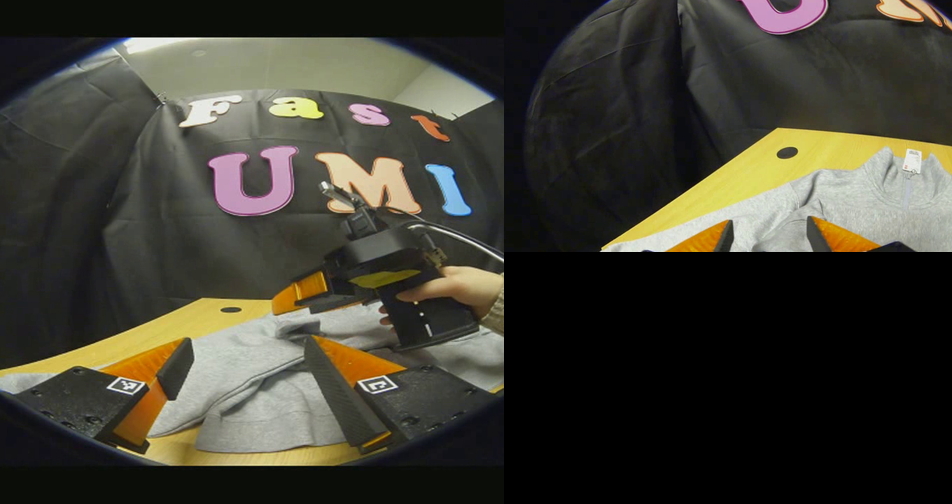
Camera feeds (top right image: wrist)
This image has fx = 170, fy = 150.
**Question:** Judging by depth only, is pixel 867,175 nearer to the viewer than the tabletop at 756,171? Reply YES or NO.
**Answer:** YES

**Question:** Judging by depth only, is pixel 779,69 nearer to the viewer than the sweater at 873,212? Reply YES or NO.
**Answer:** NO

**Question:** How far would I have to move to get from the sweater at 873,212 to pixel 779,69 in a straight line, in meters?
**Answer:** roughly 0.462 meters

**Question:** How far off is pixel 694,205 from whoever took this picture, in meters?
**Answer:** It's about 0.337 meters away.

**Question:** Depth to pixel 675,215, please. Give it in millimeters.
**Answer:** Around 325 millimeters.

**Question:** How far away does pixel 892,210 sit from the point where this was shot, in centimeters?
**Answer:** 10.3 centimeters.

